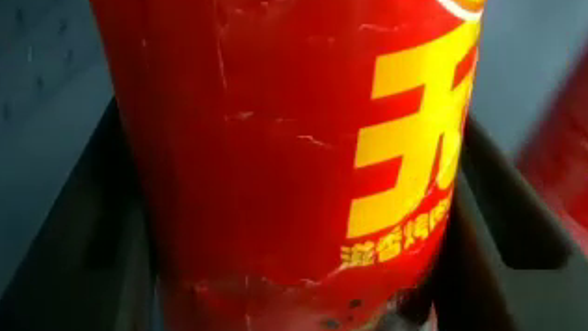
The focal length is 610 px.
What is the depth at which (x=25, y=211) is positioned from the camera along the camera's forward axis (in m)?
0.316

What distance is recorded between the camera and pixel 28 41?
32.8 cm

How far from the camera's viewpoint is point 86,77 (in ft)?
1.211

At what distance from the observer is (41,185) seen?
32.5cm

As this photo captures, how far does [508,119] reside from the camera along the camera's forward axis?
357 mm

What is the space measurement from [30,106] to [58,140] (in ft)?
0.100

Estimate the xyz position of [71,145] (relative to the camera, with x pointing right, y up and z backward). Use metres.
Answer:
(-0.127, 0.011, -0.341)

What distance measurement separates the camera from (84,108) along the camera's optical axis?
35.5cm

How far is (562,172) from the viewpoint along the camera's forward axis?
199 mm

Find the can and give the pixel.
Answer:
(276,43)

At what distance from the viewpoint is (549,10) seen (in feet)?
1.368

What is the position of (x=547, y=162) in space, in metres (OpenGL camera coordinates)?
(0.080, 0.001, -0.204)
